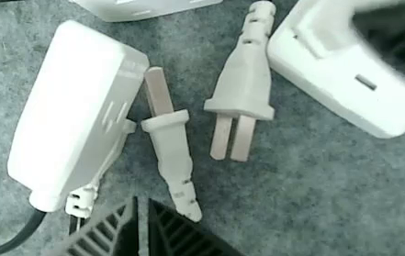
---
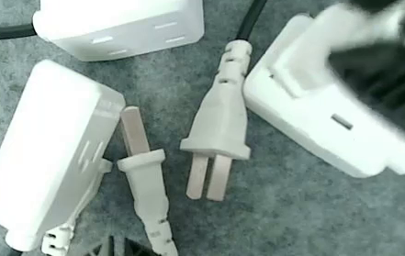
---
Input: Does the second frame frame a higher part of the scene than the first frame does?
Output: Yes.
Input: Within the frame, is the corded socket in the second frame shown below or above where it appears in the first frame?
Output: Below.
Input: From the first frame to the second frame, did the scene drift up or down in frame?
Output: Down.
